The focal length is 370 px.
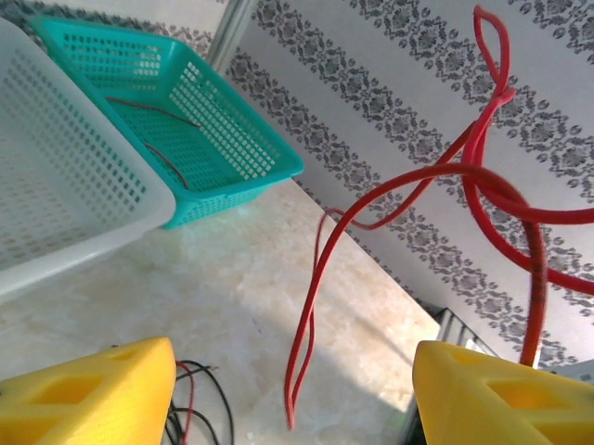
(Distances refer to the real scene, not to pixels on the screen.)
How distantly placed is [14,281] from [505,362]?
29.0 cm

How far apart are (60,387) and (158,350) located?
0.065ft

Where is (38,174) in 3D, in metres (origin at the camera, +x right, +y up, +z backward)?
(-0.299, 0.060, -0.428)

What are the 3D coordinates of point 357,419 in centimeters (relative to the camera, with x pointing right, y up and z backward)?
(8.2, -23.8, -44.5)

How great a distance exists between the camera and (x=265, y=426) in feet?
1.245

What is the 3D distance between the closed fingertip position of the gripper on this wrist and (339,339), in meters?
0.449

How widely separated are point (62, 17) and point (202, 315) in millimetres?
490

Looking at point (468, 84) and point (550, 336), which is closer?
point (468, 84)

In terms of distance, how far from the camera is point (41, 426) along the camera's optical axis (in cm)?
5.9

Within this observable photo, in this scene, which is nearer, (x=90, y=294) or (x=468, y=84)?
(x=90, y=294)

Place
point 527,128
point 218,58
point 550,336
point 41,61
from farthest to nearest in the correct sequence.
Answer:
point 218,58 → point 550,336 → point 527,128 → point 41,61

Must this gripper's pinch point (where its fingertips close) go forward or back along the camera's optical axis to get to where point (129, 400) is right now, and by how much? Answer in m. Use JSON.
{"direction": "back", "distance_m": 0.023}

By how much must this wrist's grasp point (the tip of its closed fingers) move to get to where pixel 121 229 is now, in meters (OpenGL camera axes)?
(-0.150, 0.031, -0.226)

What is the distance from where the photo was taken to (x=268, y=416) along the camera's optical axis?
0.388m

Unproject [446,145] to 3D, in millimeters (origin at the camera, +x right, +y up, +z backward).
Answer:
(275, 142, -641)

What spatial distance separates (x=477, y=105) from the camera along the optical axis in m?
0.598

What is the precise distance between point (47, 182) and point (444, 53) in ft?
2.020

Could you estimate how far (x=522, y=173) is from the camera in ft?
1.953

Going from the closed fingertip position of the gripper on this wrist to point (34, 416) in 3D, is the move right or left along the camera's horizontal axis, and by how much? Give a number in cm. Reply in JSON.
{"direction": "left", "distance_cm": 4.2}

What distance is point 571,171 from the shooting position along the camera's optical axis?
560 mm

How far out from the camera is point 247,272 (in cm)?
51.2

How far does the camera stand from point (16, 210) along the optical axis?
1.258 feet

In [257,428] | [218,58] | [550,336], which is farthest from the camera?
[218,58]

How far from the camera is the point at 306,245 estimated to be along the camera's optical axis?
2.057 feet

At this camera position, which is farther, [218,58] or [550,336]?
[218,58]

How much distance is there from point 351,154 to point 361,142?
32 millimetres

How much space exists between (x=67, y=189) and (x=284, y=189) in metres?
0.377
